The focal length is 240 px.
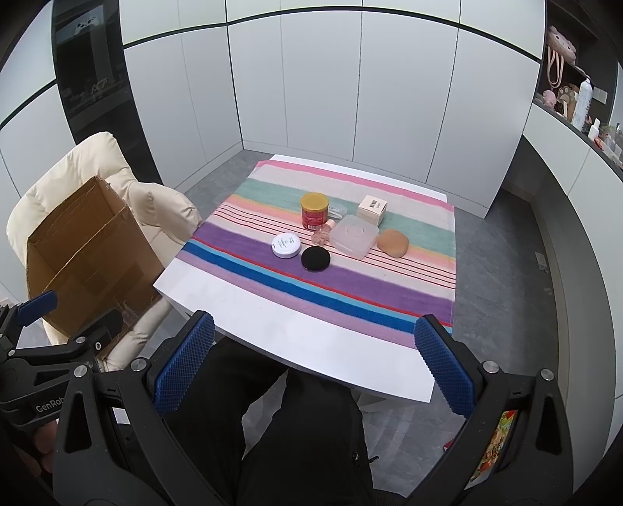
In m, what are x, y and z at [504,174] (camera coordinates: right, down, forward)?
(1.039, -0.384, 0.947)

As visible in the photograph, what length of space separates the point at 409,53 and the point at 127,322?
1.426 meters

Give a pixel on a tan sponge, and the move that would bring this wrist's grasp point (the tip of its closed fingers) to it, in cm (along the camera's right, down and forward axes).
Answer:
[393,243], offset (16.0, -4.1, 33.0)

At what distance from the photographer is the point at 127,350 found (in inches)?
14.38

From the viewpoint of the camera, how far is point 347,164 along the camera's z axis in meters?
1.442

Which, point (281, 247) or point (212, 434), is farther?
point (281, 247)

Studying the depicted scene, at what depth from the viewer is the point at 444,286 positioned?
1.321ft

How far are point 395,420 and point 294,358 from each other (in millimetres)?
580

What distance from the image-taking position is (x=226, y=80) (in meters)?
1.273

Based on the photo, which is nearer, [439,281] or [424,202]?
[439,281]

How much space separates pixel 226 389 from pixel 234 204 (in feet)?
1.353

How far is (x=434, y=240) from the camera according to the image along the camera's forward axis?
481mm

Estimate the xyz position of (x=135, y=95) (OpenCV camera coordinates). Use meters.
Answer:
(-0.886, -0.751, 0.778)

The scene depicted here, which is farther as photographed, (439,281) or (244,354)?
(439,281)

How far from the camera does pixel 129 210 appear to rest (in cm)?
31.5

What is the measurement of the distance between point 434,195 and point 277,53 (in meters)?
1.220

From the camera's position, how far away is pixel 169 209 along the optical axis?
0.493m

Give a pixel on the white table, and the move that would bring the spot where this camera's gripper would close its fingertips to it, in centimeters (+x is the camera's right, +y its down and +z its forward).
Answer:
[311,342], offset (-0.2, 11.2, 21.7)

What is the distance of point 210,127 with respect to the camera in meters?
1.359

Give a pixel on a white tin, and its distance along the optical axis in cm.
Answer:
(285, 245), 45.5 cm

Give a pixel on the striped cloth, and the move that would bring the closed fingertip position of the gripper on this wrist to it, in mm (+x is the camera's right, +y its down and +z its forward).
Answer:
[389, 288], offset (135, 40, 276)

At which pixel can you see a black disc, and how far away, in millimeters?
[316,258], 441 millimeters

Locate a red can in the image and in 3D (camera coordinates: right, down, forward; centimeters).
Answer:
(314, 211), at (0.4, -6.4, 45.6)
